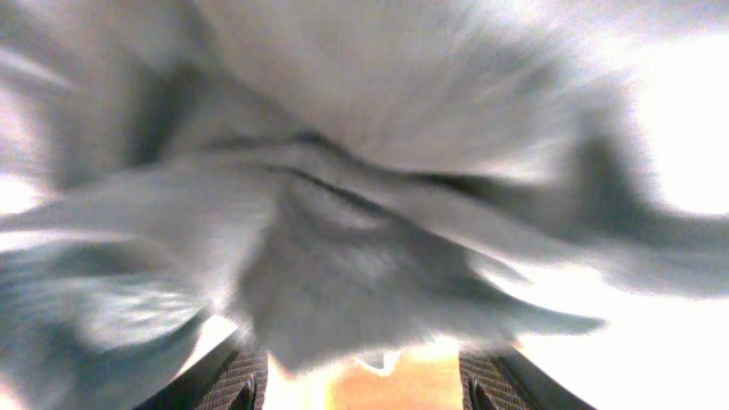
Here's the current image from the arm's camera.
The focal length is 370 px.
Is the separation between pixel (478, 374) and the camera under 4 cm? Write 1 for yes and 0 for no. 0
Estimate the distance from the camera to pixel (174, 392). In centimeters, please. Reply in plain English. Estimated at 6.0 cm.
distance from pixel (239, 376) to pixel (491, 360) in centimeters? Reply in plain English. Best guess: 5.1 cm.
